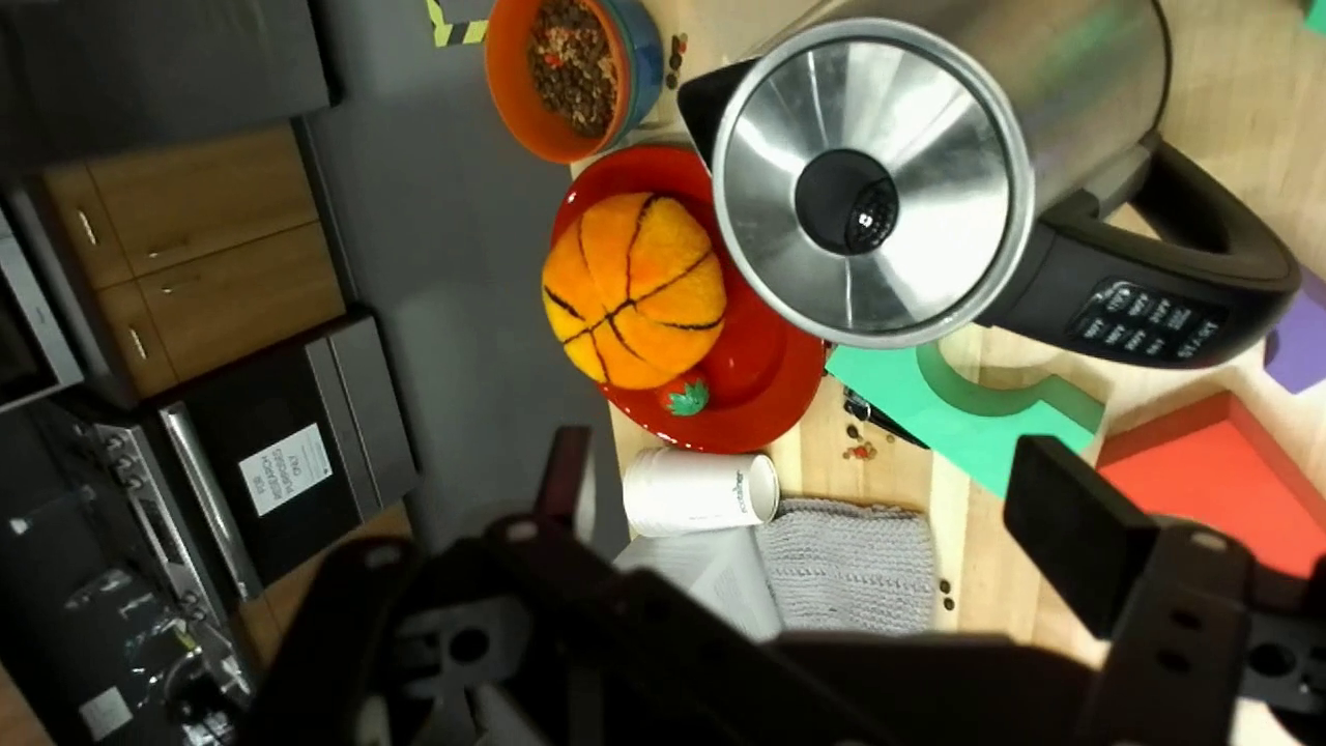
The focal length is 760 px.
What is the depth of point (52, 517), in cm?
244.5
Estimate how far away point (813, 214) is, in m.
0.271
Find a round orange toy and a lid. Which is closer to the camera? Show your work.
Round orange toy: at (633, 273), depth ≈ 51.3 cm
Lid: at (872, 167), depth ≈ 25.2 cm
Depths: 25.2 < 51.3
Closer: lid
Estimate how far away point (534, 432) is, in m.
2.440
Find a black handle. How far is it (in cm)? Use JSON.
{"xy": [1134, 298], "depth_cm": 24.8}
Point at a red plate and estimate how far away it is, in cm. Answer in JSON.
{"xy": [761, 366], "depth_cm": 59.2}
